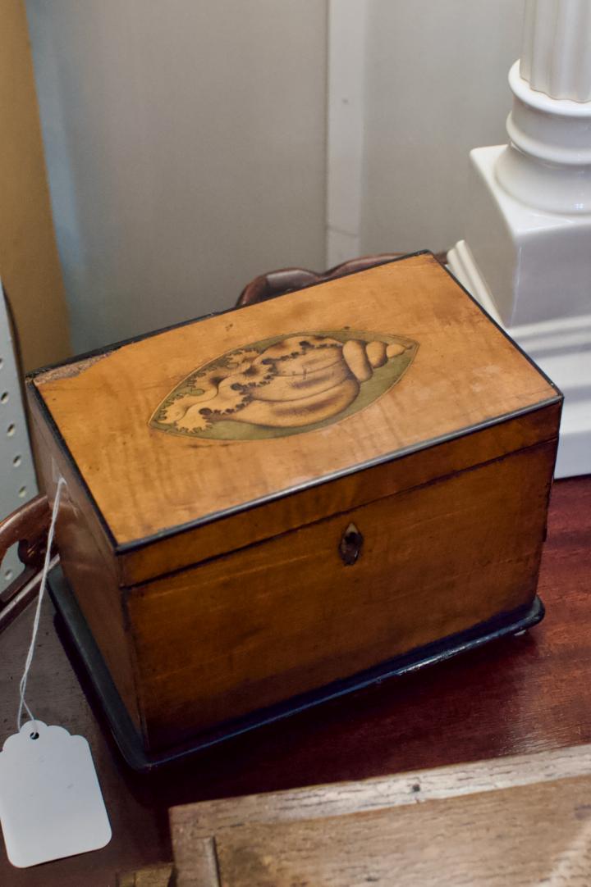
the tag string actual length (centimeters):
10
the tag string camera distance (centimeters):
60
